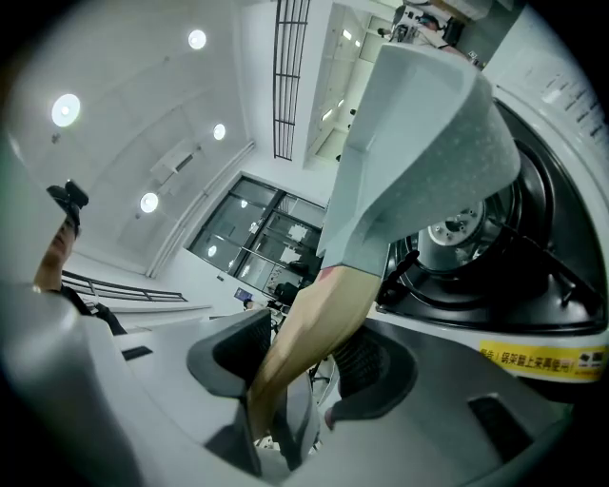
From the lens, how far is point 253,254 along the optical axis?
4357mm

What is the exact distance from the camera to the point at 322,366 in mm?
1728

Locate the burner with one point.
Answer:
[458,234]

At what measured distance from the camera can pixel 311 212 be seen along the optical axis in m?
5.169

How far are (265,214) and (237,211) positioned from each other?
1.100 meters

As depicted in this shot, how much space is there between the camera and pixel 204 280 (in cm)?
368.4

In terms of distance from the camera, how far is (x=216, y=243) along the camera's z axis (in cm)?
438.5

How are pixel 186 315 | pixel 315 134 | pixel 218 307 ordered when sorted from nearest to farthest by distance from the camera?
1. pixel 186 315
2. pixel 218 307
3. pixel 315 134

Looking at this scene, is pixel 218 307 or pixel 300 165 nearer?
pixel 218 307

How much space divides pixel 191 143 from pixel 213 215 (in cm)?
262.0

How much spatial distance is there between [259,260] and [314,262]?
1.719 m

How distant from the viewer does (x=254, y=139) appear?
16.568ft

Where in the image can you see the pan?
(419, 143)

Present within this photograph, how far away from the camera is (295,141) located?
14.519ft

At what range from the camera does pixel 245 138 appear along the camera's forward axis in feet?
16.513

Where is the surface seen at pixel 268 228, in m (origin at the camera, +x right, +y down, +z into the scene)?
(-1.137, -0.417, 4.728)

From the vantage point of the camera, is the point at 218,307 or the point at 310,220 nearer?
the point at 218,307

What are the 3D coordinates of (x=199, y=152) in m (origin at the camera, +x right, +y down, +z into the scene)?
(-3.559, -3.055, 3.845)

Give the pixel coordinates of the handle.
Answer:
(319, 320)

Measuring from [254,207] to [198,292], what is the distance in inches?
132.33
